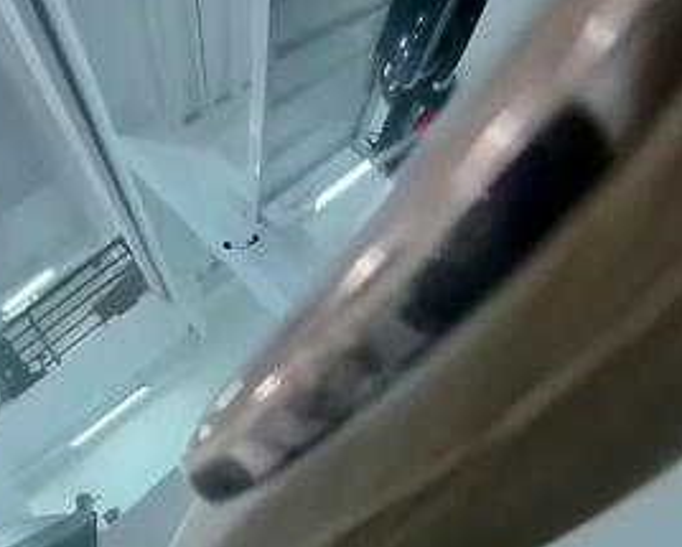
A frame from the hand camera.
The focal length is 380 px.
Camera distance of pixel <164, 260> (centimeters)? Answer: 264.2 centimeters.
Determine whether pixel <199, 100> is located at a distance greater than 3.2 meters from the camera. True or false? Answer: False.
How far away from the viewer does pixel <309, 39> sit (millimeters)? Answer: 924 millimeters.
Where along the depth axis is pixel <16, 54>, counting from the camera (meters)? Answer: 2.655 meters.
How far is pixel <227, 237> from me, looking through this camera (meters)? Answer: 1.369 meters.
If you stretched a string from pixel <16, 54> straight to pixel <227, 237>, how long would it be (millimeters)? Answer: 3566 millimeters.
